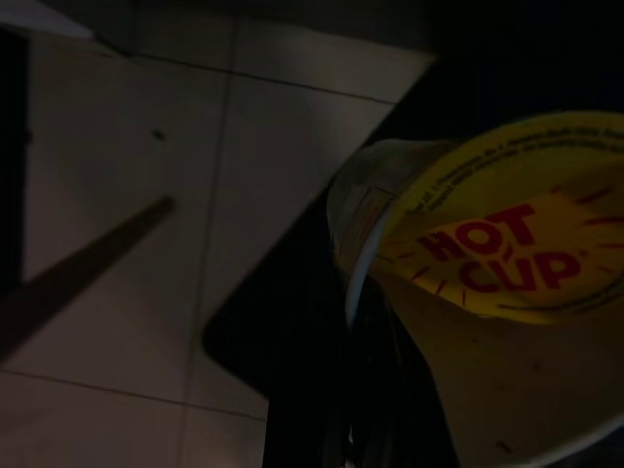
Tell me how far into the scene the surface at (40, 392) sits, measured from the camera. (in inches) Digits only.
31.8
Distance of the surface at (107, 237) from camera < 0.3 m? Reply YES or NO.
NO
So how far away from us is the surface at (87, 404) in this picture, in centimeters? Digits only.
81.2
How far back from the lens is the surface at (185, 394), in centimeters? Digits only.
78.9
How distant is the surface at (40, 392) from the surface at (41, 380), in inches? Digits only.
1.1
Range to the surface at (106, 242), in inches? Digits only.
17.8
